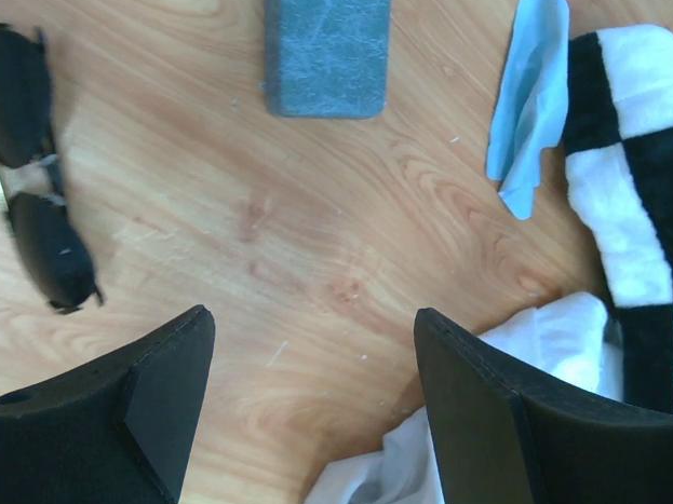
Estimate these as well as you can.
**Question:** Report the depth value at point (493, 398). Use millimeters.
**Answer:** Around 86 millimeters

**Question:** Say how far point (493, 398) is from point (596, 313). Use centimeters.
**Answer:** Around 36.0 centimeters

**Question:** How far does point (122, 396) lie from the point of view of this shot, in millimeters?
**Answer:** Around 80 millimeters

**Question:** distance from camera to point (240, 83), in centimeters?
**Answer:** Around 27.2 centimeters

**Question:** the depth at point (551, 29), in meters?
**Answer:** Around 0.332 meters

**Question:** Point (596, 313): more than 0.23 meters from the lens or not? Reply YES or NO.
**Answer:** YES

